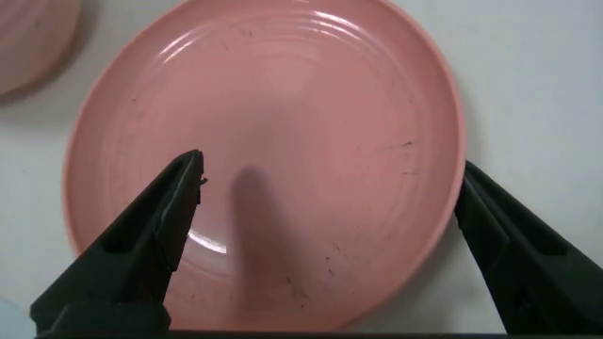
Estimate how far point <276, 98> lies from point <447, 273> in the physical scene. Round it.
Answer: 12 centimetres
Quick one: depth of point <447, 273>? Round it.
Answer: 13 centimetres
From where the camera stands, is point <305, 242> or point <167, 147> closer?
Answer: point <305, 242>
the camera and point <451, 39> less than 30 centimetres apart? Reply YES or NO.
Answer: YES
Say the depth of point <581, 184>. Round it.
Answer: 13 centimetres
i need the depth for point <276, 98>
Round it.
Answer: 17 centimetres
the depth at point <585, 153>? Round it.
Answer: 14 centimetres
